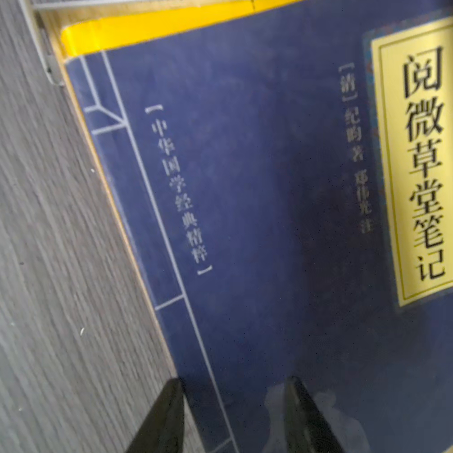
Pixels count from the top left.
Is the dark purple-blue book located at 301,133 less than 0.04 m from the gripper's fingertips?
No.
